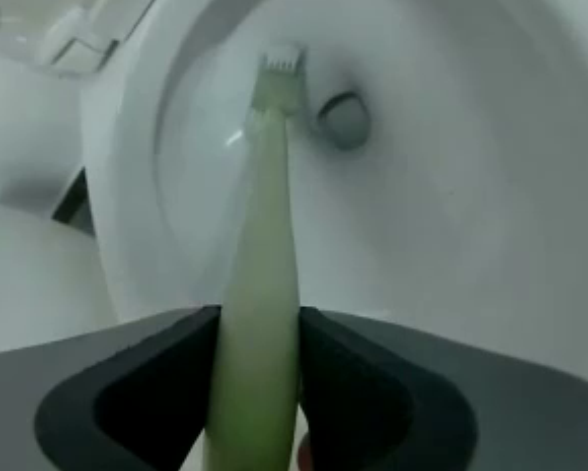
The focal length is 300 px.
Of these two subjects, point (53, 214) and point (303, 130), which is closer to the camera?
point (303, 130)

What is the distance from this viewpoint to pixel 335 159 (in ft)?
1.18

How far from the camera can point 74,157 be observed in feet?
2.69

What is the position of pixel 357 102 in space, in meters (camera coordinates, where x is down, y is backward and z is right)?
(-0.156, -0.341, 0.080)

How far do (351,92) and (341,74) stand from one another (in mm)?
26

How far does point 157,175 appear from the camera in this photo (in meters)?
0.24

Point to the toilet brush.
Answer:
[260,242]

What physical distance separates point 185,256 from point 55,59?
225mm

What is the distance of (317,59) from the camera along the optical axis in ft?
1.02

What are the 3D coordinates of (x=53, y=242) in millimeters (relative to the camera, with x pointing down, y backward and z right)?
(53, -727, -671)

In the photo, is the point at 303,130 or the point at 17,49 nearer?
the point at 17,49

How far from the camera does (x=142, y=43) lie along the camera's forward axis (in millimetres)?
207

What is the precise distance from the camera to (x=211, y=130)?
29.5 centimetres

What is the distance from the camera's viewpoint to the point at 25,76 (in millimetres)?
495

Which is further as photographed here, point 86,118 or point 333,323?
point 86,118

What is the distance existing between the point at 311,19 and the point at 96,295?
91.1cm

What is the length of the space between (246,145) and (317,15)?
16.0cm

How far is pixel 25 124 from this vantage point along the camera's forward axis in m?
0.61
